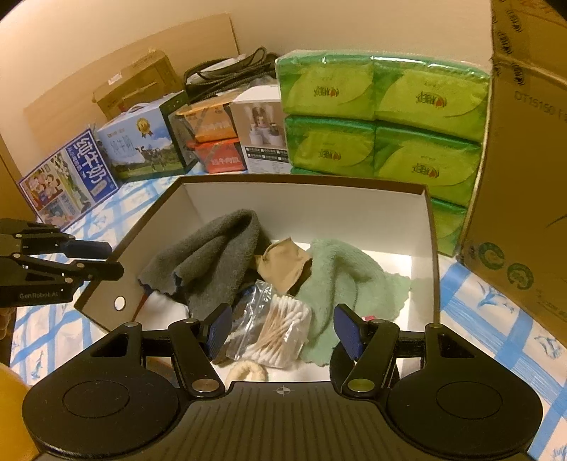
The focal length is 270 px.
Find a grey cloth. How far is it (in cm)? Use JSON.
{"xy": [207, 265], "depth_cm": 30.2}
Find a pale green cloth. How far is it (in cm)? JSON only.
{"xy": [345, 276], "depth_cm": 27.4}
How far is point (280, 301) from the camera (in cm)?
27.3
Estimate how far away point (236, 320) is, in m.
0.285
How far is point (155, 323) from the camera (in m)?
0.310
